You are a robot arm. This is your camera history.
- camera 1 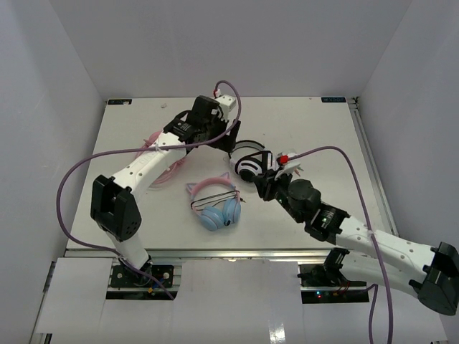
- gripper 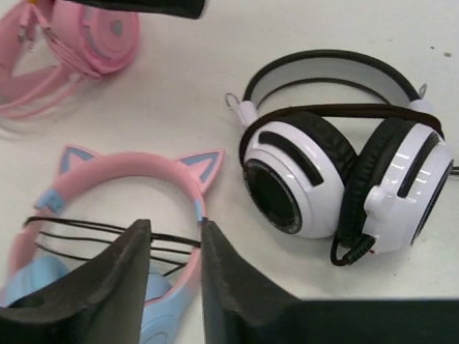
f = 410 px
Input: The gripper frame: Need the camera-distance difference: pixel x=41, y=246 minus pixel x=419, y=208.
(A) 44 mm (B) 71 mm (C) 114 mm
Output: (C)
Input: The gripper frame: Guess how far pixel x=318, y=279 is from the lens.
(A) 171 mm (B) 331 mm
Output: (B)
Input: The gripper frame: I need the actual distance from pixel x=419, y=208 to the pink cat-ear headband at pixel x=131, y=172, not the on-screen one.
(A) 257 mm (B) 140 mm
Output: (A)
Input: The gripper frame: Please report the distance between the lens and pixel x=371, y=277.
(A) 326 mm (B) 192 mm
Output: (A)
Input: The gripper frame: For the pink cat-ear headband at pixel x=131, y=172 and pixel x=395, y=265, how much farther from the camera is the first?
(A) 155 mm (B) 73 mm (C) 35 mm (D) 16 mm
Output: (B)
